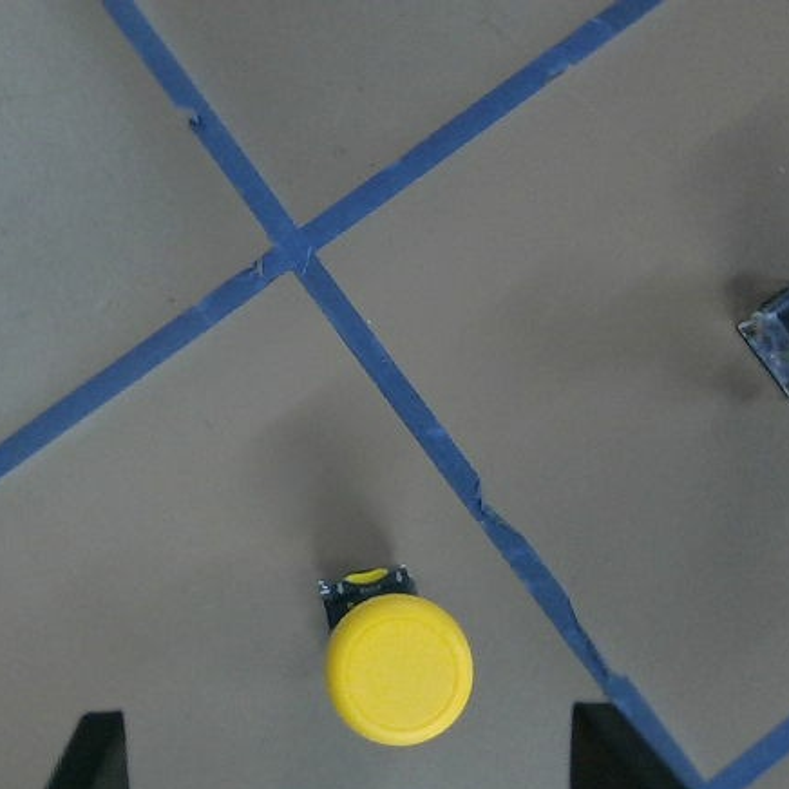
Can you estimate how wide the yellow button actually is? Use millimeters.
About 45 mm

